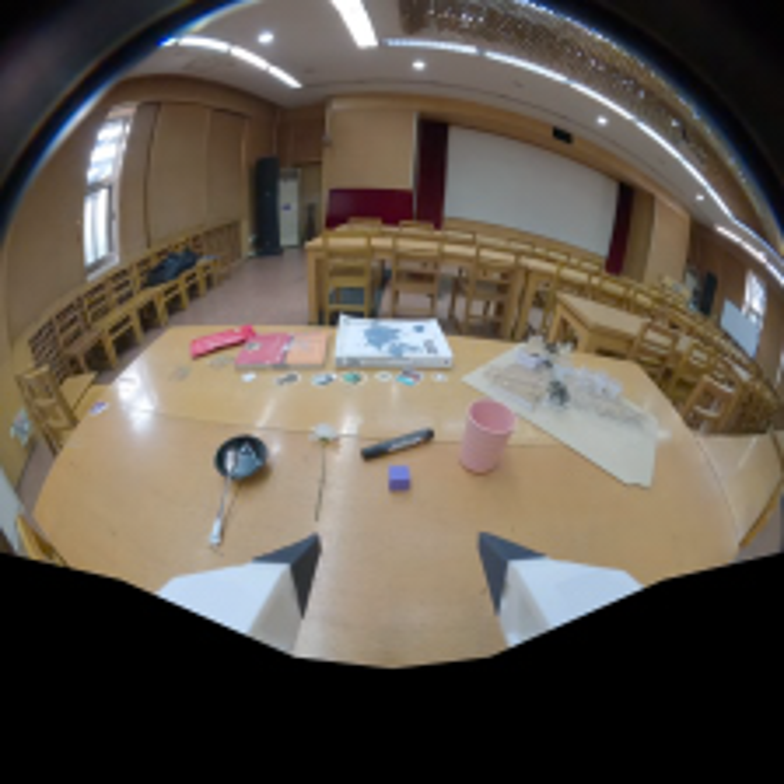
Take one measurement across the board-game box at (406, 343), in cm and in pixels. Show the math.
Physical size: about 28.8 cm
Edges: (338, 341), (450, 345)
Size in the image = sqrt((450 - 338)^2 + (345 - 341)^2) = 112 px
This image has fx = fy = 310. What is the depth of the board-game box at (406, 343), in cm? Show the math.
Depth = focal length * physical size / size in the image = 310 * 28.8 / 112 = 79.7 cm
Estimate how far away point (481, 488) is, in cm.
46.5
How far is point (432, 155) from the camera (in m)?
4.596
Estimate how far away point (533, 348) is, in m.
0.790
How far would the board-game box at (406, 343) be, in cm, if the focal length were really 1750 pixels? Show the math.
Depth = focal length * physical size / size in the image = 1750 * 28.8 / 112 = 450.0 cm
